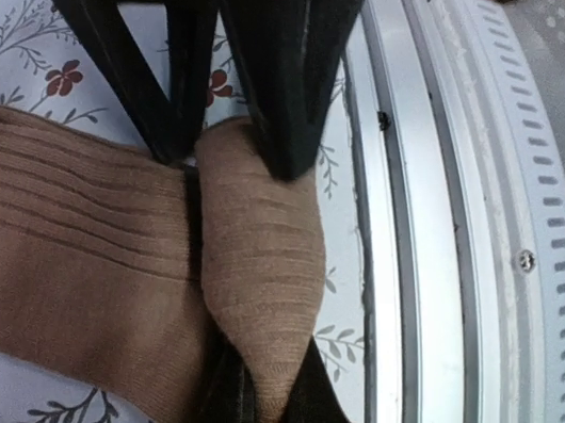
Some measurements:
(1) How much higher or lower than the tool line is the socks near column 94, row 251, as seen by the wrist camera?
Solution: Up 1.5 cm.
(2) Tell me which way, left or right, the TCP should go for the socks near column 94, row 251.
Solution: Left.
(3) From the tips of the fingers, how far forward along the approach axis is the socks near column 94, row 251?
Solution: 2.1 cm.
